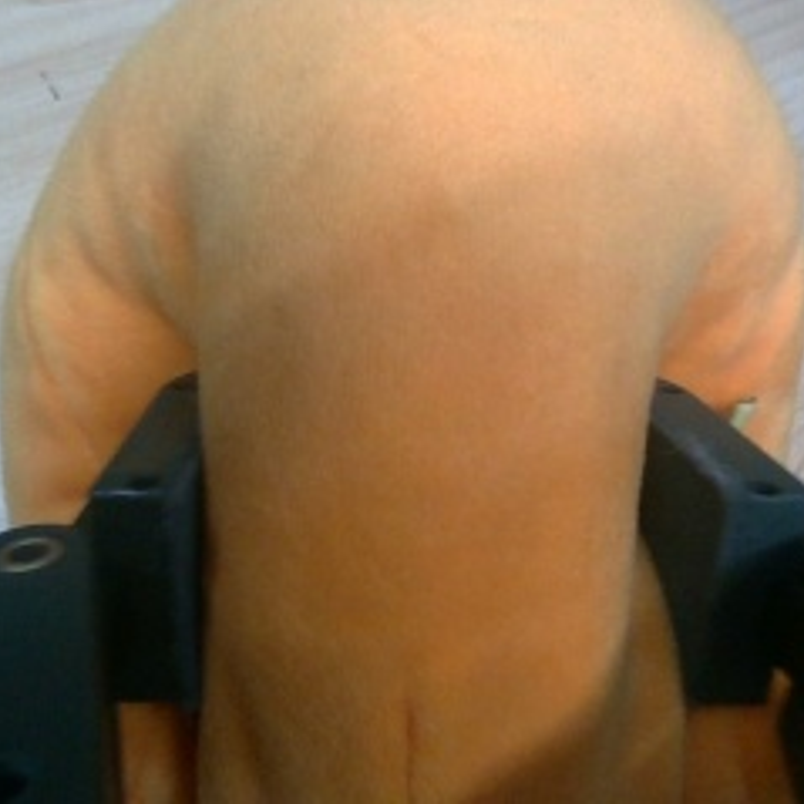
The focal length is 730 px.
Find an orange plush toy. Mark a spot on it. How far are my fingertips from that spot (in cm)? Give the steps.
Where the fingertips would meet: at (412, 449), depth ≈ 11.4 cm
Orange plush toy: at (422, 210), depth ≈ 7.6 cm
Ahead = object depth − fingertip depth = 7.6 − 11.4 = -3.8 cm
Right of the fingertips ≈ -0.2 cm
Down from the fingertips ≈ -2.7 cm
Distance = √(ahead² + right² + down²) = √((-3.8)² + (-0.2)² + (-2.7)²) = 4.7 cm
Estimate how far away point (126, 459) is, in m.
0.08
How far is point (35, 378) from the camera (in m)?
0.10
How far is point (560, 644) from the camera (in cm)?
7.6
